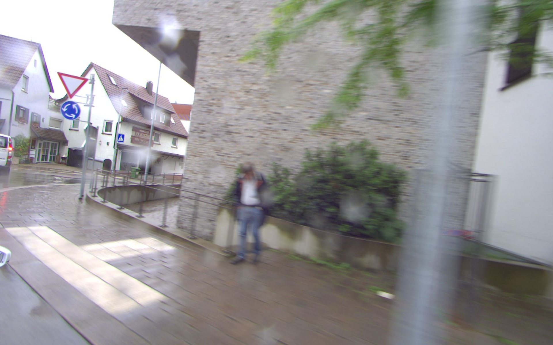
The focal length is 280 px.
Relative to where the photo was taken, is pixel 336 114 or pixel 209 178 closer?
pixel 336 114

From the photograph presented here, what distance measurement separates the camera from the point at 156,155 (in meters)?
33.1

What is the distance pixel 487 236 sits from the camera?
310cm

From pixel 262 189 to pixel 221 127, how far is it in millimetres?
4539

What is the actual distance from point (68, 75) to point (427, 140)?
10872 millimetres

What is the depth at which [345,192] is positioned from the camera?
19.3ft

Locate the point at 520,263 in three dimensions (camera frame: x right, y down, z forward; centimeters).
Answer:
(437, 144, 511)

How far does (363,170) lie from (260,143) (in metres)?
3.35

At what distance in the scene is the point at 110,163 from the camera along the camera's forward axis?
90.6 feet

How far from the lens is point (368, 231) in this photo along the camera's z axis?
16.8ft

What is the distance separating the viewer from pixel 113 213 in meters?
7.34

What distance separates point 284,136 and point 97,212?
549cm

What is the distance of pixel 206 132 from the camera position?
8.51 metres

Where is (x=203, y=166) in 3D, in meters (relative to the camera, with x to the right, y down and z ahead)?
(-2.22, -0.41, 8.51)

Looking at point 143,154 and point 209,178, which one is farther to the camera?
point 143,154

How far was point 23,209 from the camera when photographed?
21.4ft

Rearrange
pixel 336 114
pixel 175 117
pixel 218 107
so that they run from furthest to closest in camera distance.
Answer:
pixel 175 117, pixel 218 107, pixel 336 114

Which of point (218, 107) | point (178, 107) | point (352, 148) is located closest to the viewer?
point (352, 148)

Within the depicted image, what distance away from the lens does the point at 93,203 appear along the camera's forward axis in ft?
27.0

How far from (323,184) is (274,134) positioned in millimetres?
3331

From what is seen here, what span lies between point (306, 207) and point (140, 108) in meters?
31.3

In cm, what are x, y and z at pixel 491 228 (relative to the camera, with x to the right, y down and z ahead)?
(235, 51, 312)

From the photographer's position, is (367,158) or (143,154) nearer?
(367,158)
